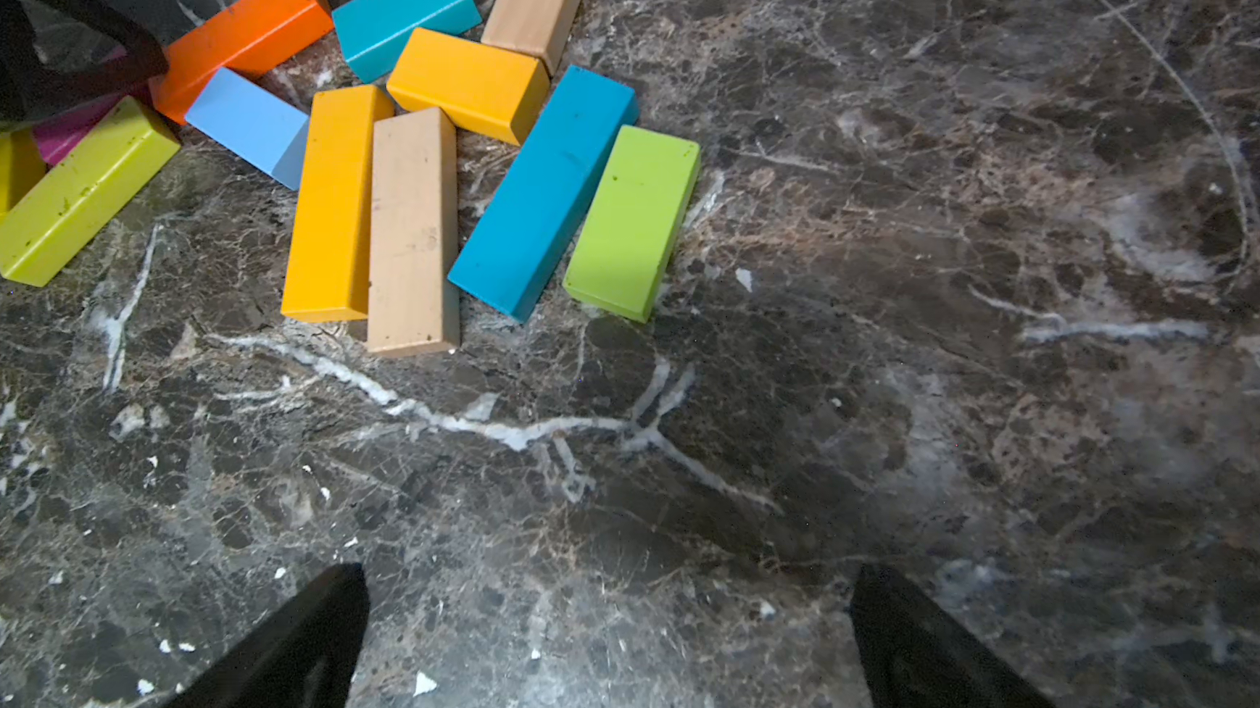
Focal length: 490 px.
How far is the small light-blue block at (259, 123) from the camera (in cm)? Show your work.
Real size ≈ 2.9 cm
Opposite edges: (239, 156), (277, 97)
Apparent size = √((277 − 239)² + (156 − 97)²) = 70 px
Distance from the camera = focal length × real size ÷ apparent size = 490 × 2.9 ÷ 70 = 20.3 cm
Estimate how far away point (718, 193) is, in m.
0.180
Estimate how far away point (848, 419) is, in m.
0.155
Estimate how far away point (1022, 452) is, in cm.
14.4
